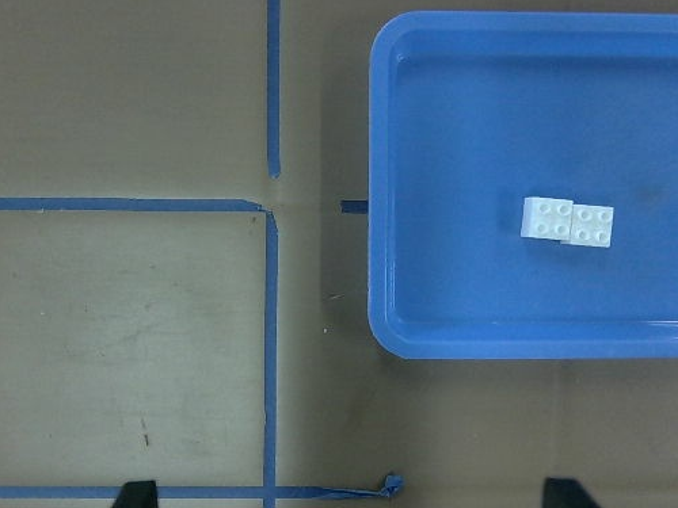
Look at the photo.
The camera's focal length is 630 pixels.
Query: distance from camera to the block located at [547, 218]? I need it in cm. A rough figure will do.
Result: 50 cm
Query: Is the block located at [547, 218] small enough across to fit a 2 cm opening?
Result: Nope
